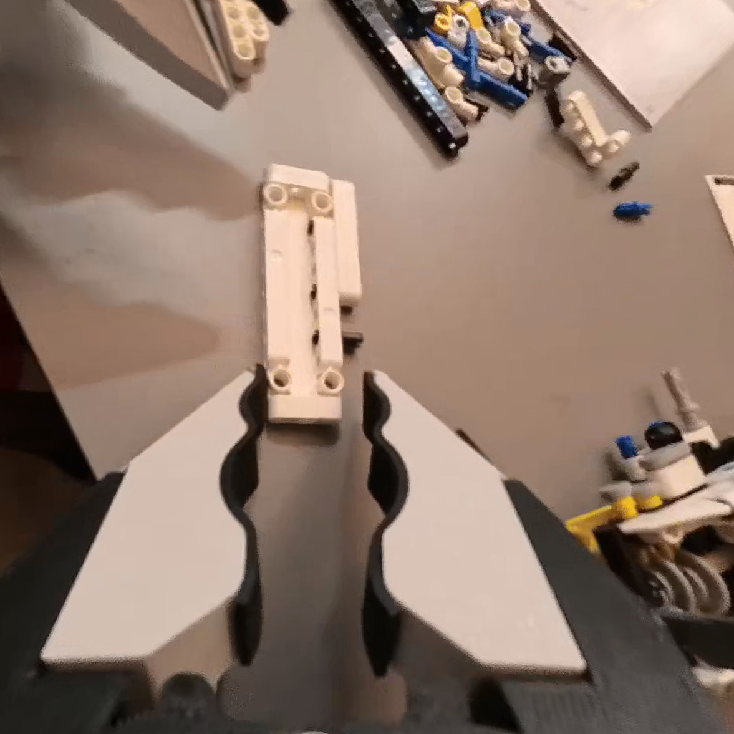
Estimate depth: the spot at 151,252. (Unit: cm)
15.6
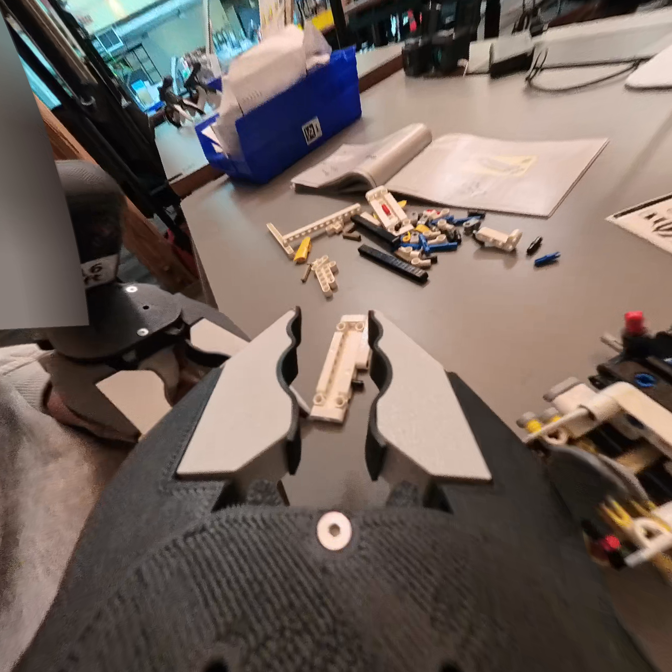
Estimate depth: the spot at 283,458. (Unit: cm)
7.1
